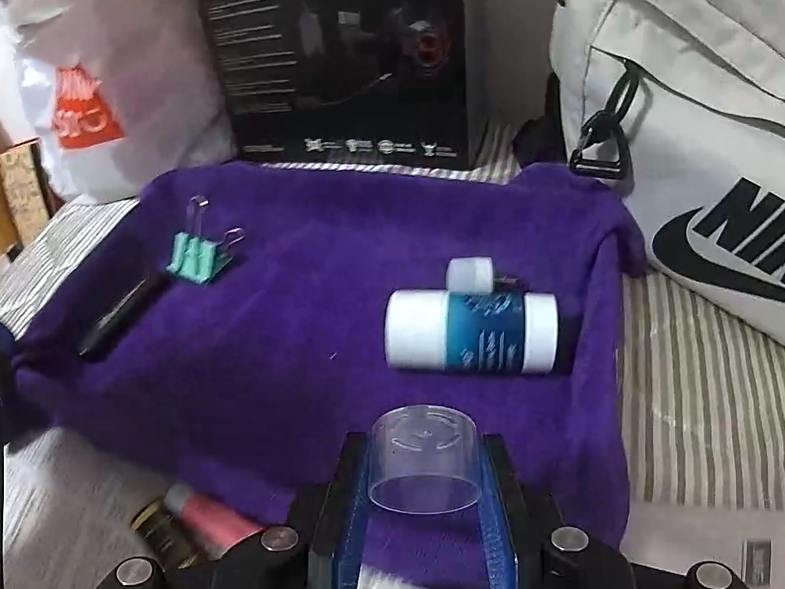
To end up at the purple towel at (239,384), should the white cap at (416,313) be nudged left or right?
left

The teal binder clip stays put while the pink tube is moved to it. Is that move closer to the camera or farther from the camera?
farther

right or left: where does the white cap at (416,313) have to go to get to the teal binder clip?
left

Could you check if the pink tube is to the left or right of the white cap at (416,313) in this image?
left

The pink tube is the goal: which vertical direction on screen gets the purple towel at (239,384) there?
down

